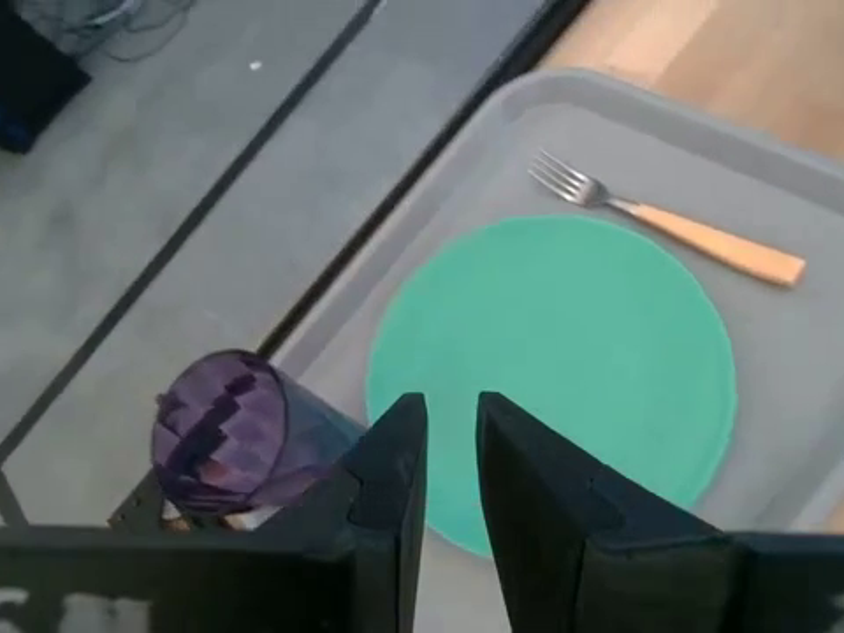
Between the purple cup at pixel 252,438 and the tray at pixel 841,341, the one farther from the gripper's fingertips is the tray.
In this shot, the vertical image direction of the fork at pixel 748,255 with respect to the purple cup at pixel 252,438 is up.
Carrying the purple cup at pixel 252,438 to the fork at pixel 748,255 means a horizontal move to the right in the frame.
